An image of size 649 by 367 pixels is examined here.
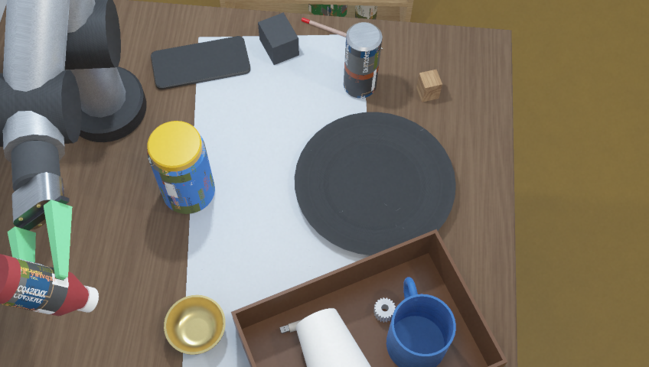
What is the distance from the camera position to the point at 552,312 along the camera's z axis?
2091mm

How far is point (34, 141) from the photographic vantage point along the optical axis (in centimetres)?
100.2

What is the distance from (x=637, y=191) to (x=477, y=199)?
1203 mm

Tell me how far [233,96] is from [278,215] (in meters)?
0.221

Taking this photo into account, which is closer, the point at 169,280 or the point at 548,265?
the point at 169,280

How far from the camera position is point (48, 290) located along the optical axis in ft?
2.966

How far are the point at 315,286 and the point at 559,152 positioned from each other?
1395mm

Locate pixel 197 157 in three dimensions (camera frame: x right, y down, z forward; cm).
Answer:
(-17.0, -3.4, 109.3)

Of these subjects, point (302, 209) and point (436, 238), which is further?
point (302, 209)

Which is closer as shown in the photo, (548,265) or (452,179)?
(452,179)

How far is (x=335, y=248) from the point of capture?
118.7 centimetres

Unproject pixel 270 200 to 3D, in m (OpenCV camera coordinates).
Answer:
(-0.081, 0.026, 1.221)

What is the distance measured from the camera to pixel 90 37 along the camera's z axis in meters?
1.077

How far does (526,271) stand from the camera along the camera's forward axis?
84.28 inches

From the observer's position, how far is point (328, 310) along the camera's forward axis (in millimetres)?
1072

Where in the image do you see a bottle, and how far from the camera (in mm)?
[42, 288], 898 mm

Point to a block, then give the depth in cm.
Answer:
[428,86], 127.0 cm

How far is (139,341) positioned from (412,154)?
1.591 ft

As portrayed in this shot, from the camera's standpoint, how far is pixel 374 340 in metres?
1.123
